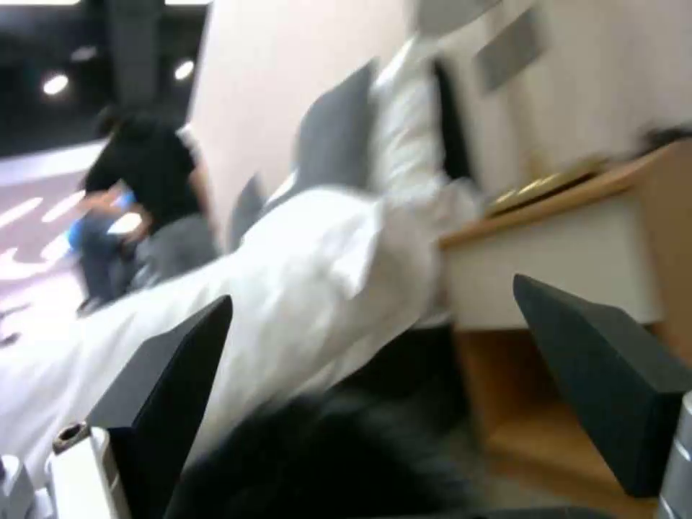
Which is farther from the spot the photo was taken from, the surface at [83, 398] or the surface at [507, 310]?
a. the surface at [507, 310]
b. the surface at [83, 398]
a
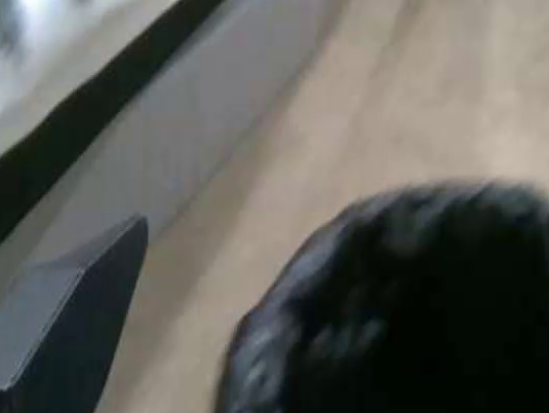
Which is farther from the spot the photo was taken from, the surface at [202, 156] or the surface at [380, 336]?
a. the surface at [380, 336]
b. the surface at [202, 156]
b
